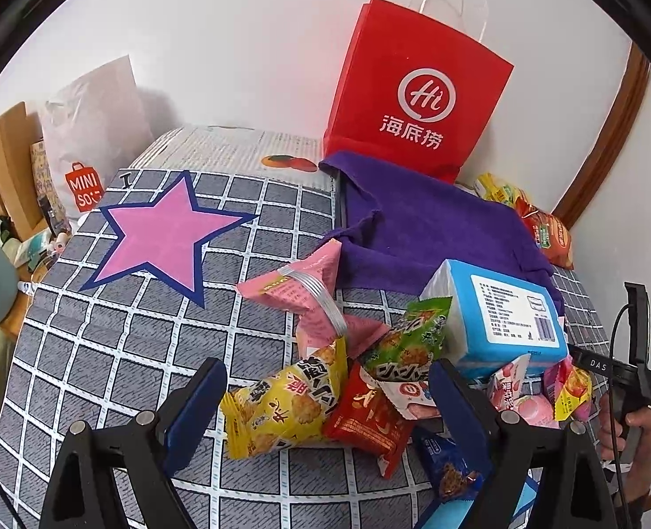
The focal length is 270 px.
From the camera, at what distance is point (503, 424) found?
0.06 m

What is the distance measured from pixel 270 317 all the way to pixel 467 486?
7.79 inches

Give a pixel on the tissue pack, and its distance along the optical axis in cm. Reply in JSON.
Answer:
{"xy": [505, 315], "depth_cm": 18.8}

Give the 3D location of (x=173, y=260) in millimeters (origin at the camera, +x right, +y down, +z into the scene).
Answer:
(-136, -5, 217)

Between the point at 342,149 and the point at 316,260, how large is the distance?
0.26 meters

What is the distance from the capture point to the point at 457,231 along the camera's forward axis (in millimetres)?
357

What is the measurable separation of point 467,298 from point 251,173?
0.30m

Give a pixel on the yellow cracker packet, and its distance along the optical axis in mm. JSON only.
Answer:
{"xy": [285, 408], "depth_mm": 119}

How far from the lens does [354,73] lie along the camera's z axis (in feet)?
0.96

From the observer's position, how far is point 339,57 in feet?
1.18

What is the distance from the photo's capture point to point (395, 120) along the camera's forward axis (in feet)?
1.13

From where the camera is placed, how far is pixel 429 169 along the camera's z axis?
1.303 feet

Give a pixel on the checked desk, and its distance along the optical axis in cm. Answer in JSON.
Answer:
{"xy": [112, 346], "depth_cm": 14.9}

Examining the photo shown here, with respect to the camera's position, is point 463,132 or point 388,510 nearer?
point 388,510

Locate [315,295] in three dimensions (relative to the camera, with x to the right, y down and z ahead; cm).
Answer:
(-0.6, 1.8, 15.9)

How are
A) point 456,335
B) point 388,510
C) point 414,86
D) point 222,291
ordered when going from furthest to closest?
point 414,86
point 222,291
point 456,335
point 388,510

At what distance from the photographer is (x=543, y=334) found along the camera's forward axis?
0.19 m

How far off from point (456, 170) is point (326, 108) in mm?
250

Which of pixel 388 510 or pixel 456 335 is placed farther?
pixel 456 335

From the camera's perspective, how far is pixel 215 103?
0.40 metres
